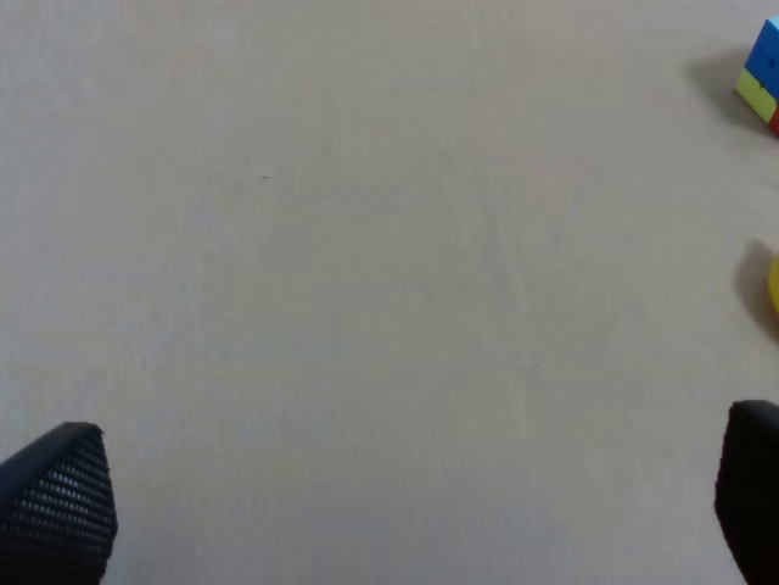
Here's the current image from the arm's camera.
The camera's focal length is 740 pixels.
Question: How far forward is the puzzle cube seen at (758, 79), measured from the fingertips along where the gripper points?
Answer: Around 38.1cm forward.

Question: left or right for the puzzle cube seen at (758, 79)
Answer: Should be right.

